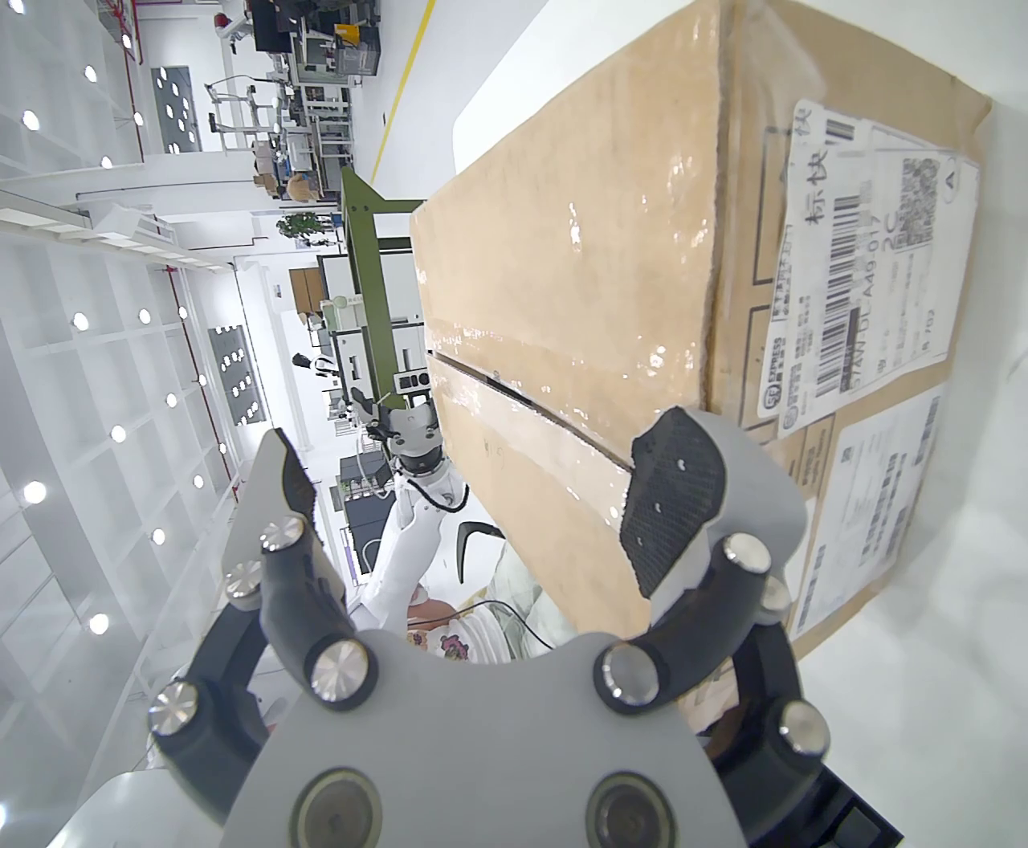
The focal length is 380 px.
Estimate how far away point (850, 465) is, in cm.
12.5
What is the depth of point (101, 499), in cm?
420.5
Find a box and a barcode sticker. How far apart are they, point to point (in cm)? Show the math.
Box: at (608, 269), depth: about 10.9 cm
Barcode sticker: at (879, 210), depth: about 9.4 cm
Gap across the image: about 7.4 cm
Depth gap = 10.9 - 9.4 = 1.5 cm
Distance = sqrt(gap across the image^2 + depth gap^2) = sqrt(7.4^2 + 1.5^2) = 7.6 cm
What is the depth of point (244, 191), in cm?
515.2
